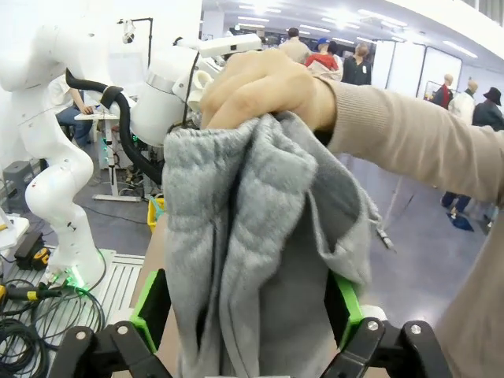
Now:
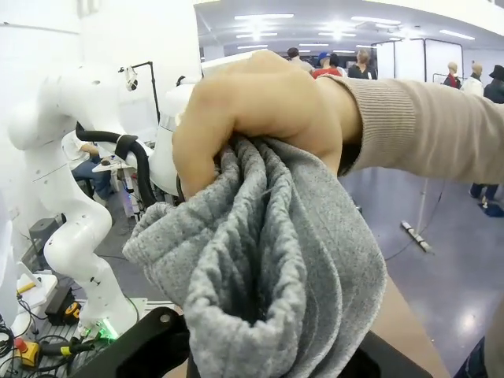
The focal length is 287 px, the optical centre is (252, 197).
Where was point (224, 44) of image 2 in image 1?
[226, 12]
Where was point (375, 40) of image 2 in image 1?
[377, 36]
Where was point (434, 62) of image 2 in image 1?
[431, 70]
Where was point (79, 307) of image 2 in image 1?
[48, 253]
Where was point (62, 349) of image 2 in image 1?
[29, 293]
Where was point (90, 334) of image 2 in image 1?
[57, 280]
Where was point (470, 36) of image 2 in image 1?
[473, 53]
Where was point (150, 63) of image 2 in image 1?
[151, 19]
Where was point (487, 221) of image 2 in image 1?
[453, 231]
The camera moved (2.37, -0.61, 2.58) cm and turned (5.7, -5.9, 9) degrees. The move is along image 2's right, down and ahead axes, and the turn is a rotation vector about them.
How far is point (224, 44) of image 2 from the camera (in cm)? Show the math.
Same point in image 1: (226, 12)
Lens distortion: too large to triangulate
Depth by eye ~ 538.8 cm
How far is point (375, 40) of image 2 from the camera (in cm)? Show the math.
Same point in image 1: (377, 36)
Lens distortion: too large to triangulate
Depth by eye ~ 514.2 cm
